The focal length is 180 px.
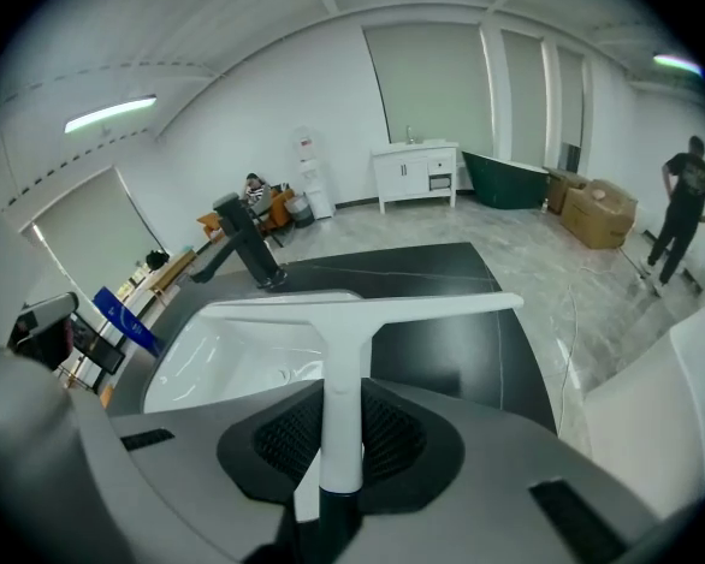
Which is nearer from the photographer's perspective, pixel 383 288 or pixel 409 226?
pixel 383 288

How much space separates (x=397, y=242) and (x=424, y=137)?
1.628m

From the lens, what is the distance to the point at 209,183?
2605 mm

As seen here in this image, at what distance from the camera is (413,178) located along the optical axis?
1.955m

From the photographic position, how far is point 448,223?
182.2 centimetres

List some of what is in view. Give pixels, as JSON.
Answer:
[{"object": "squeegee", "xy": [348, 339]}]

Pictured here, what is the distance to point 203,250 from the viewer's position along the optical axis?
3.265 m

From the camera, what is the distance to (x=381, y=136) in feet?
6.633

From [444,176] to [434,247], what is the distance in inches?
85.39

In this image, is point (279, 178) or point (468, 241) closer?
point (468, 241)

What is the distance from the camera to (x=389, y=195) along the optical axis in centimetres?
214.3

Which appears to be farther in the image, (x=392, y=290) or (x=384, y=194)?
(x=384, y=194)

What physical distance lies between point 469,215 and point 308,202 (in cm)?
210.3

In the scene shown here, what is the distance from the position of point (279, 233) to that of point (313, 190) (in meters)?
0.812

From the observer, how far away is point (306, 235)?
234.7 cm

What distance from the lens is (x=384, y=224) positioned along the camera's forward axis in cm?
206.6

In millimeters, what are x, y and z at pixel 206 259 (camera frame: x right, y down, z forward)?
(-211, -35, 220)

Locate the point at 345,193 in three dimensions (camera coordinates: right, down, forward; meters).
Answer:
(-0.094, -1.345, 2.606)
